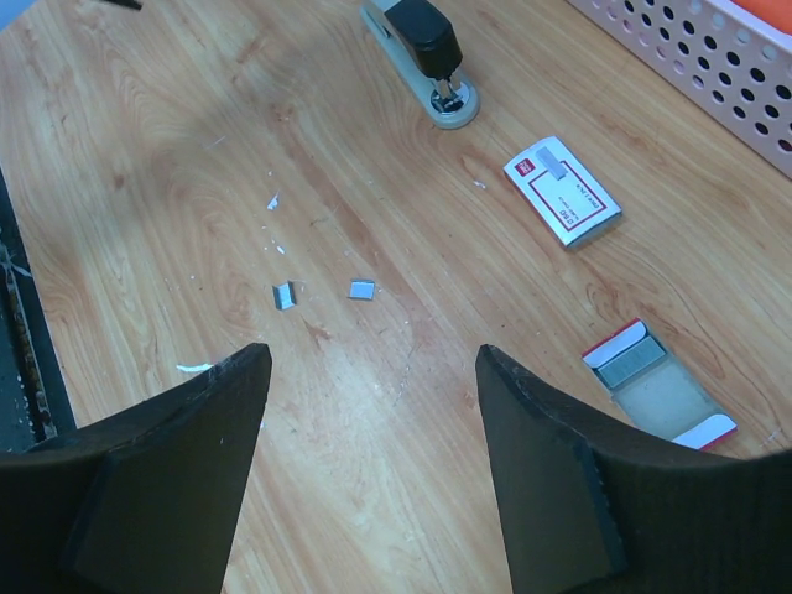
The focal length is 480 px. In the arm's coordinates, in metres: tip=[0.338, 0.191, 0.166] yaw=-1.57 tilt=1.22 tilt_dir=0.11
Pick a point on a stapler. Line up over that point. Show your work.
Stapler: pixel (416, 36)
Going straight down, the gripper lands at: (451, 408)
Error right in the picture ≈ -0.002 m
Error up in the picture ≈ 0.216 m
Picture right, in the arm's axes = (cos(yaw), sin(yaw)) = (cos(-1.57), sin(-1.57)) = (0.001, -1.000)
Picture up, in the arm's axes = (-sin(yaw), cos(yaw)) = (1.000, 0.001)
Move = error right · picture right + error up · picture up = -0.002 · (0.001, -1.000) + 0.216 · (1.000, 0.001) = (0.216, 0.002) m
Target = tip + move = (0.338, 0.191) + (0.216, 0.002) = (0.554, 0.193) m
Length of the move = √(0.216² + 0.002²) = 0.216 m
Already lined up (within 0.02 m)? 0.216 ≥ 0.02, so no
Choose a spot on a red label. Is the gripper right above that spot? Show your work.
Red label: pixel (524, 167)
Going straight down, the gripper lands at: (451, 408)
Error right in the picture ≈ 0.055 m
Error up in the picture ≈ 0.146 m
Picture right, in the arm's axes = (cos(yaw), sin(yaw)) = (cos(-1.57), sin(-1.57)) = (0.001, -1.000)
Picture up, in the arm's axes = (-sin(yaw), cos(yaw)) = (1.000, 0.001)
Move = error right · picture right + error up · picture up = 0.055 · (0.001, -1.000) + 0.146 · (1.000, 0.001) = (0.146, -0.055) m
Target = tip + move = (0.338, 0.191) + (0.146, -0.055) = (0.484, 0.136) m
Length of the move = √(0.146² + (-0.055)²) = 0.156 m
Lined up (within 0.02 m)? 0.156 ≥ 0.02, so no
